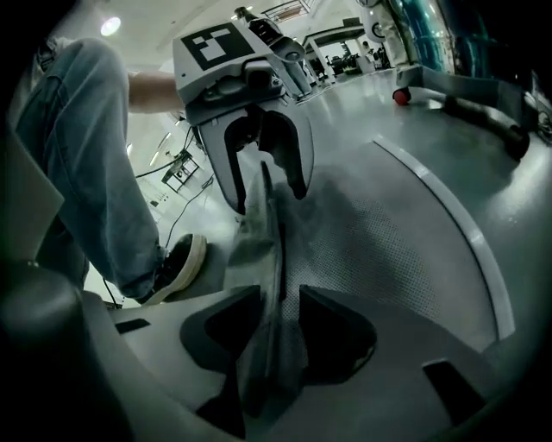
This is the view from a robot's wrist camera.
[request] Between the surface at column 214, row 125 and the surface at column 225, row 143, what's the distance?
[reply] It comes to 2.4 cm.
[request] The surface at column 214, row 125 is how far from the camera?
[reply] Close to 10.5 cm.
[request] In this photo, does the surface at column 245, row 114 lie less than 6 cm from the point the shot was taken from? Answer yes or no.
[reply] No
